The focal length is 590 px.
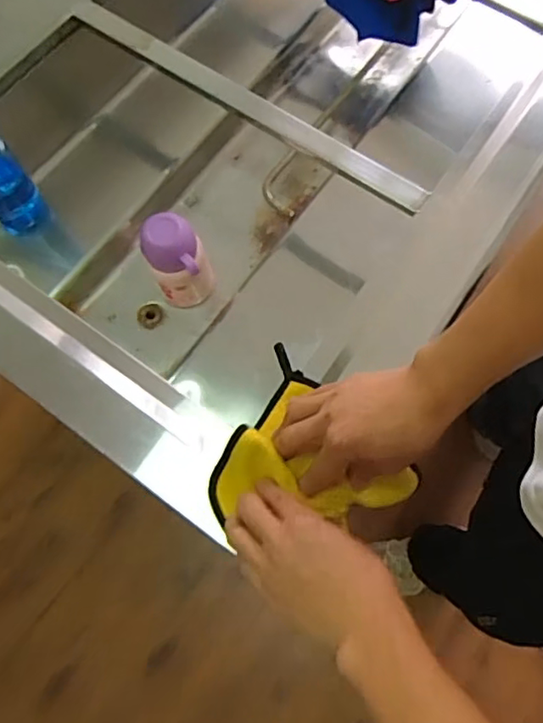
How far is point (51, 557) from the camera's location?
53.69 inches

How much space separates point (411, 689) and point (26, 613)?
1.205 metres

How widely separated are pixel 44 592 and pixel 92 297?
2.636ft

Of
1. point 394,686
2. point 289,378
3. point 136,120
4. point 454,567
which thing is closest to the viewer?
point 394,686

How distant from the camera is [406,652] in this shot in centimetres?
38.3

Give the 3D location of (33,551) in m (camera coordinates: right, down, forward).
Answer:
(-0.519, 0.411, 1.380)

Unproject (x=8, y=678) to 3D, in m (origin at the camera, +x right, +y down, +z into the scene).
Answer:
(-0.538, 0.649, 1.323)

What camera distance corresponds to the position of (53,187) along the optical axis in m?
1.007

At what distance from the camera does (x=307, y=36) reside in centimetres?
99.7

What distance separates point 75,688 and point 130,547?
0.290m

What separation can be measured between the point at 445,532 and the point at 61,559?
0.820 m

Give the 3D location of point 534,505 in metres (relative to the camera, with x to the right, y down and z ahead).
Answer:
(0.212, 0.115, 0.472)

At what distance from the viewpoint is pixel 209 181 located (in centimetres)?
94.8

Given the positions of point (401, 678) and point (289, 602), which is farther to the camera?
point (289, 602)

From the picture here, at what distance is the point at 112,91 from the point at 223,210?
249 mm

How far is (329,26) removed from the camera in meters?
0.990

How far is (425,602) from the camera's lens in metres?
1.272

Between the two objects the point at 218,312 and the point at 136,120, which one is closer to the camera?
the point at 218,312

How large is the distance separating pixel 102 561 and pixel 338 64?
1.099 m

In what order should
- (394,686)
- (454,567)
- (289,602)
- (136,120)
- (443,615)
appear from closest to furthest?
(394,686) → (289,602) → (136,120) → (454,567) → (443,615)

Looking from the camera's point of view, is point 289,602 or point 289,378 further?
point 289,378

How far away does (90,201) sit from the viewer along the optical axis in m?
1.047

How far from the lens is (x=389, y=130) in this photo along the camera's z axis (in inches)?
37.81
